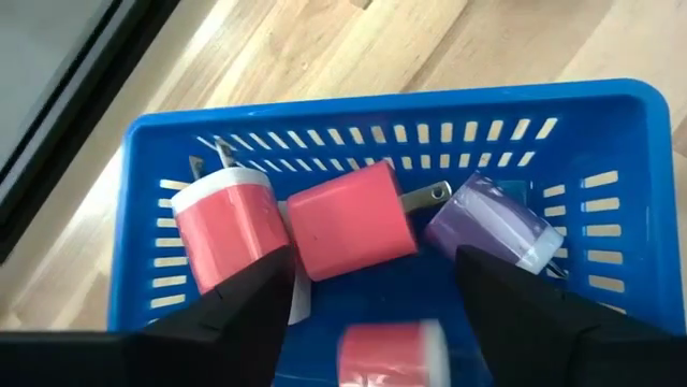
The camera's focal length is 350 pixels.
Input: I'd like the distance from the camera to the purple block at column 494, row 225. In cm, please.
Output: 11.2 cm
Input: So how far away from us is the blue basket at column 601, row 128 in this picture (cm)?
Output: 9.2 cm
Input: how far between the surface at column 165, row 49 and the pink charger block at column 349, row 219
In cm, please.
Output: 15.1 cm
Input: What's the distance from my viewpoint to the pink charger block at column 349, row 219 (cm)?
Output: 11.6 cm
Input: Is the surface at column 165, row 49 located more distant from the camera compared to the surface at column 300, row 256?
Output: Yep
